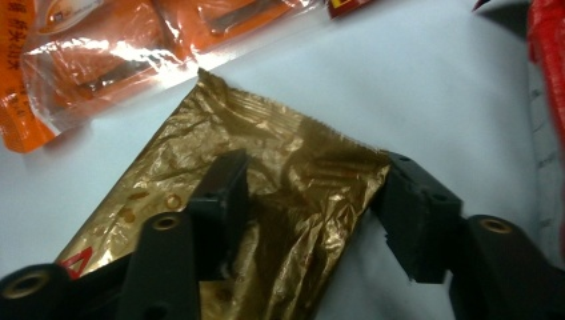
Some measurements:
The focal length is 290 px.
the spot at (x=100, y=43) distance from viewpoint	5.6 inches
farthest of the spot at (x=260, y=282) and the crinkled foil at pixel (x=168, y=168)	The crinkled foil at pixel (x=168, y=168)
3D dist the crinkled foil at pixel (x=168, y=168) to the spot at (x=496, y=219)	4.0 inches
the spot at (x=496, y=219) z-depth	2.6 inches
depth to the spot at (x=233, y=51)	5.8 inches
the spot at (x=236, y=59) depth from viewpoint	5.9 inches
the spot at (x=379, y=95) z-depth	5.0 inches
